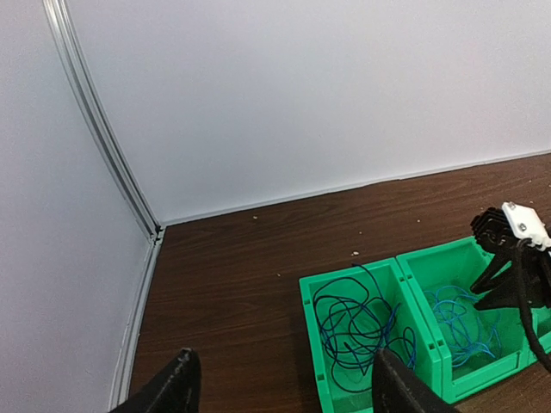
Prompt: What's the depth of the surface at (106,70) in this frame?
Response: That's 414 mm.

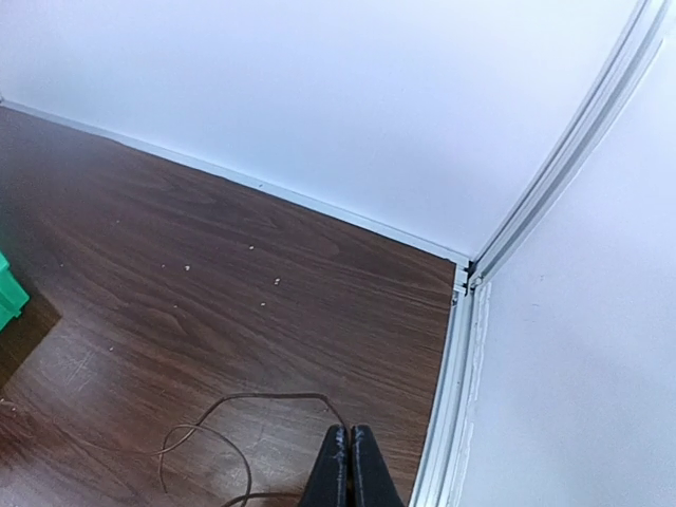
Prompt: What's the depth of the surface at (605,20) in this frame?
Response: That's 236 mm.

